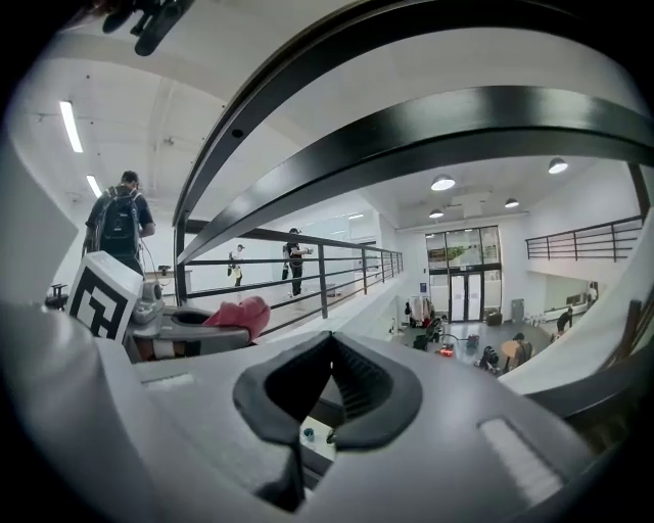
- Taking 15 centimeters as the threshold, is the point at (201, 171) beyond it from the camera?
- Yes
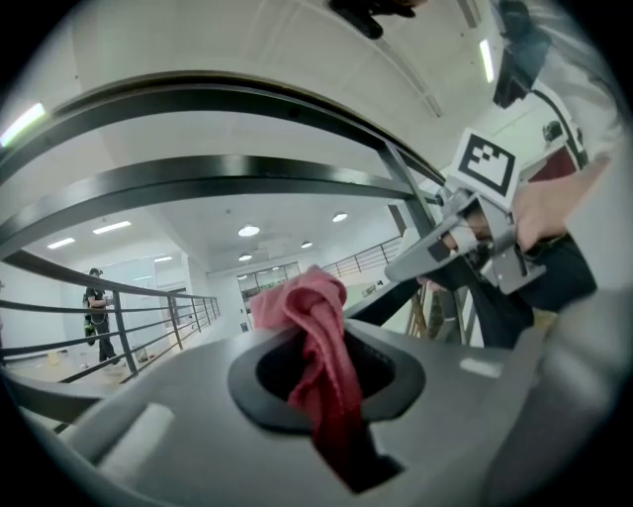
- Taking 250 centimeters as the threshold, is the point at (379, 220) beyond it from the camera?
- Yes
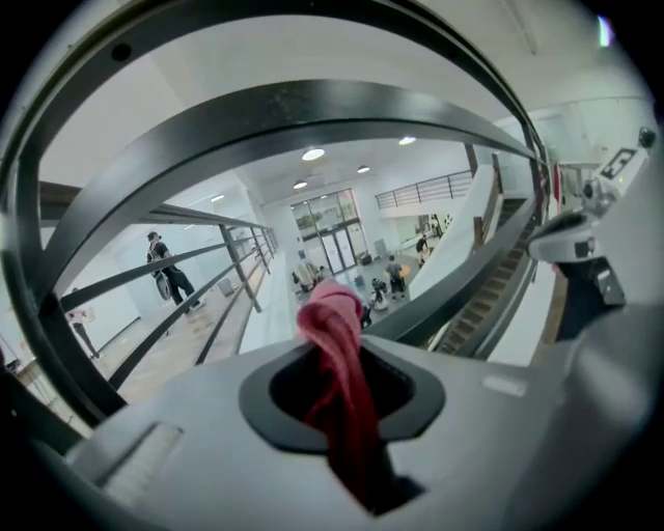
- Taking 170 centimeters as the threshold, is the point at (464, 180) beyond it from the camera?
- Yes
